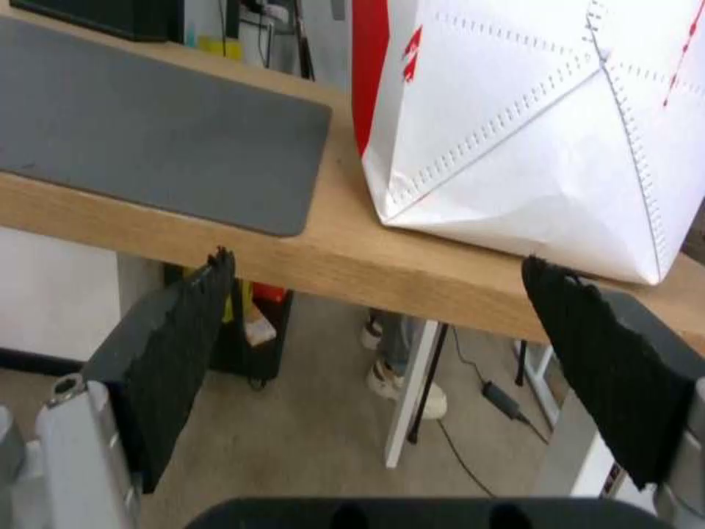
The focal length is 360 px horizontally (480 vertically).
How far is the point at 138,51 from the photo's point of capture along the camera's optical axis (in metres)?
0.549

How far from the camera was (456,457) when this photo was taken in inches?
45.83

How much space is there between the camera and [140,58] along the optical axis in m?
0.487

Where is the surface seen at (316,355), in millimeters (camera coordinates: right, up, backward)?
(-138, -255, -1332)

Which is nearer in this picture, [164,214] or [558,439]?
[164,214]

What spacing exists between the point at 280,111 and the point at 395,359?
3.122ft

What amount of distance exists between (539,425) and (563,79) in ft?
4.736

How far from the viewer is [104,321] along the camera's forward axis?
1.036 m

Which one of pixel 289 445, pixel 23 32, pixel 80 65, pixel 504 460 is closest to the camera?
pixel 80 65

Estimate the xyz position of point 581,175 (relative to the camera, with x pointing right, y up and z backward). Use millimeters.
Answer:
(134, 39, -207)

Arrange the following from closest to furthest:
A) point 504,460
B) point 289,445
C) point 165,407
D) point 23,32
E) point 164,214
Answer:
point 165,407, point 164,214, point 23,32, point 289,445, point 504,460

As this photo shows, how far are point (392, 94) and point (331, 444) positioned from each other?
39.02 inches

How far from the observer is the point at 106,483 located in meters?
0.059

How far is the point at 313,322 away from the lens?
1.463 meters

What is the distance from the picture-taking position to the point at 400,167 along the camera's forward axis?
21.6 centimetres

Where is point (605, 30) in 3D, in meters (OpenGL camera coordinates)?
(0.136, 0.094, -0.190)

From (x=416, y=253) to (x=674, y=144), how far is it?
6.23 inches

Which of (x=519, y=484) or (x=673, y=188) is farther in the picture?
(x=519, y=484)

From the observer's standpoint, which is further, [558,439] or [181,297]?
[558,439]

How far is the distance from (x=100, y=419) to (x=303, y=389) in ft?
3.843

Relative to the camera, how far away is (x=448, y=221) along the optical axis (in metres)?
0.220

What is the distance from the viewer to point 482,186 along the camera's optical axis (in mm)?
213

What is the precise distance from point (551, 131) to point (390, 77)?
0.096 metres
